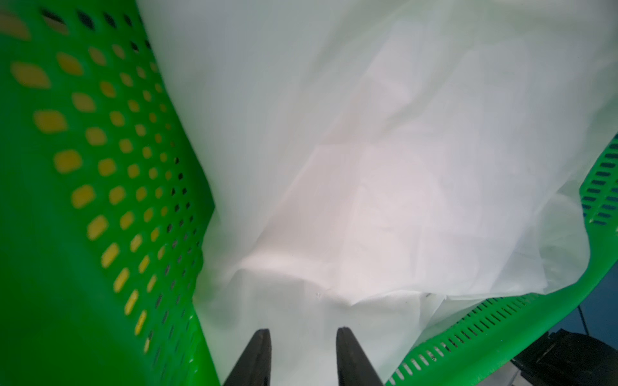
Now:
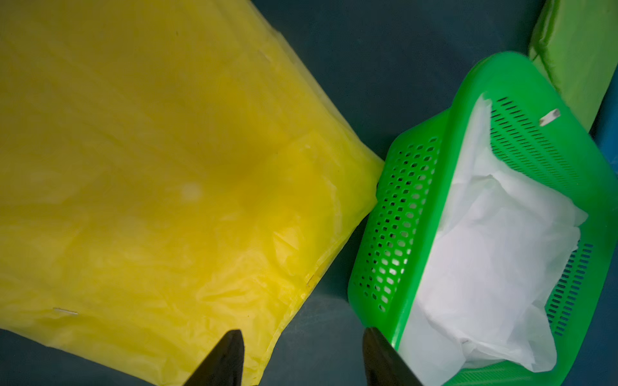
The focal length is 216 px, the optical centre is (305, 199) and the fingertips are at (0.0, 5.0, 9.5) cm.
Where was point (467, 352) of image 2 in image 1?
[429, 312]
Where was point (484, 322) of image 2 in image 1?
[457, 275]
